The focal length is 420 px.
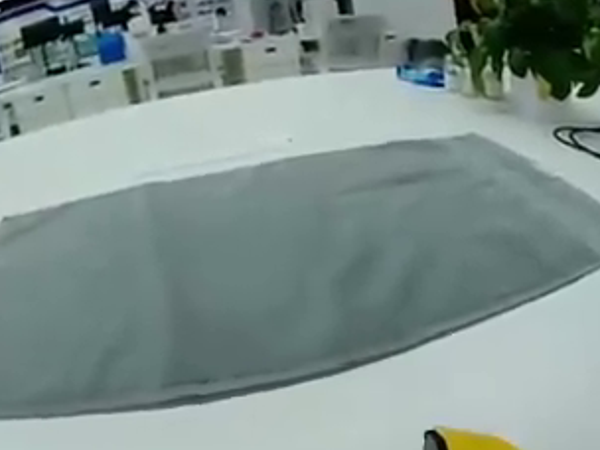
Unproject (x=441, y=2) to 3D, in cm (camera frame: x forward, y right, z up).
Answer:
(263.4, 109.7, 159.5)

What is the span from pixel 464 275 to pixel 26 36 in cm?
603.8

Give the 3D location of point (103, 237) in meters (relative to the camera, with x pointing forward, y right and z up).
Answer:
(0.400, -0.202, -0.012)

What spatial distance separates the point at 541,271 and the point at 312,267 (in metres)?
0.199

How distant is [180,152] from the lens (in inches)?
24.50

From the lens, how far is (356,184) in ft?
1.545

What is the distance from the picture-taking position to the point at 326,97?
0.892 metres

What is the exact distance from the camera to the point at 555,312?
26.8cm

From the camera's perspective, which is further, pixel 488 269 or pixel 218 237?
pixel 218 237

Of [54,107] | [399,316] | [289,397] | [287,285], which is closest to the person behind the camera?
[289,397]

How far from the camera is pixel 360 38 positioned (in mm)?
2764

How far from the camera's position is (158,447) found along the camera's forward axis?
0.631ft

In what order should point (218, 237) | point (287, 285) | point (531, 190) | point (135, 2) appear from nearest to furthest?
point (287, 285), point (218, 237), point (531, 190), point (135, 2)

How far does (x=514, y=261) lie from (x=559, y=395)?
5.60 inches

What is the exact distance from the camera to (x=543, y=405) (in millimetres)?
201

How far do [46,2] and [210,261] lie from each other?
22.198ft

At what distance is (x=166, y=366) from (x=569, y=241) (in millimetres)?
371

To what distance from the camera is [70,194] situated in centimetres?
51.5

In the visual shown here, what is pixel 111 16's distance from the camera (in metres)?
4.968

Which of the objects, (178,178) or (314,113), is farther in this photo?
(314,113)

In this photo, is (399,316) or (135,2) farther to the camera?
(135,2)

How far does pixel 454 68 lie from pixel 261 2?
2909mm

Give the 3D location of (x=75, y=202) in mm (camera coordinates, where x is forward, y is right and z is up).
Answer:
(491, -290, 33)
